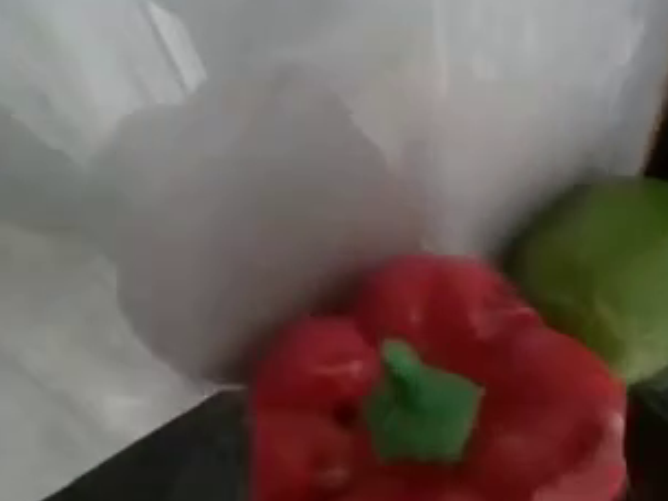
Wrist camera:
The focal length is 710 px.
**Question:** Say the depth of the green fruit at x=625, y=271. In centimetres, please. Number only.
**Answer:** 15.8

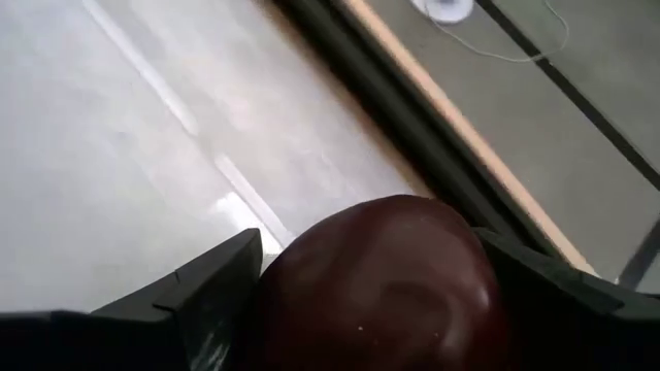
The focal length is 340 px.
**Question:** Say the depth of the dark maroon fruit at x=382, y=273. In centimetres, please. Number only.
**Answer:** 7.4

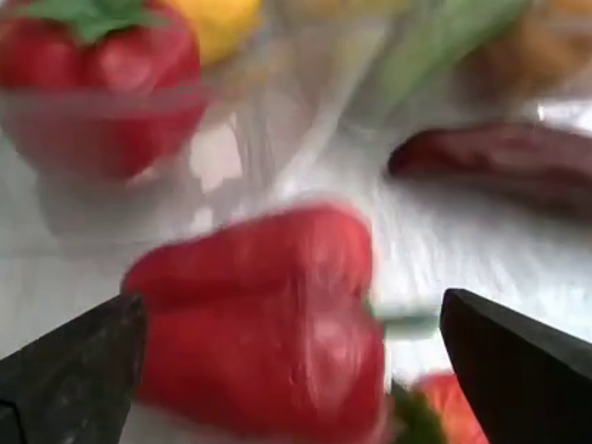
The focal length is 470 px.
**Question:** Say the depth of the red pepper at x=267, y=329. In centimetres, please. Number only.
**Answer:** 11.0

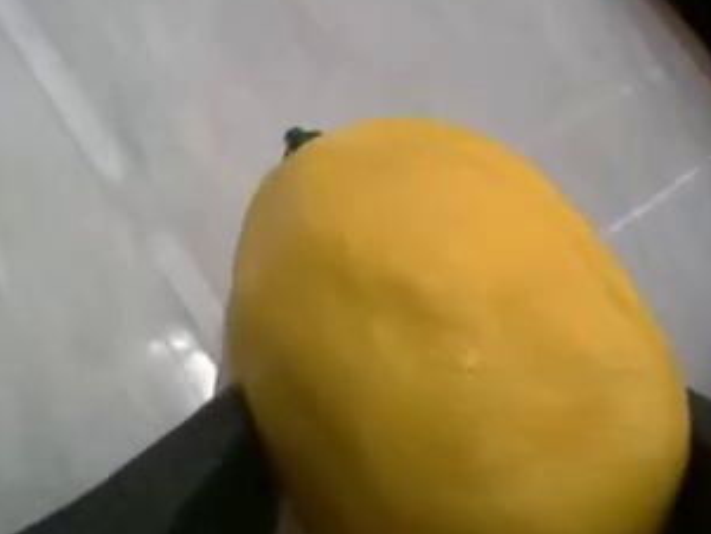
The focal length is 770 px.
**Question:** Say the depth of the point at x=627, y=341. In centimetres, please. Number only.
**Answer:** 8.5

